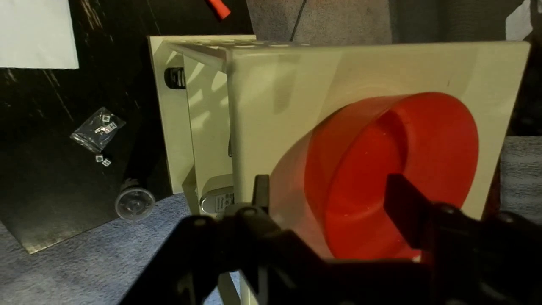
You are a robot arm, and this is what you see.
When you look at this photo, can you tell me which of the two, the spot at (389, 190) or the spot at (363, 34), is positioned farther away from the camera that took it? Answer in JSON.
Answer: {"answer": "spot at (363, 34)"}
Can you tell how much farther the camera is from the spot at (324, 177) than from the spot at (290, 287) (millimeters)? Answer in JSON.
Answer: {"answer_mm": 94}
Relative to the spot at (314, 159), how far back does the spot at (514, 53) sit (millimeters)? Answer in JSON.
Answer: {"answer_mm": 69}
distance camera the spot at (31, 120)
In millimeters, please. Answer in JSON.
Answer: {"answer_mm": 764}
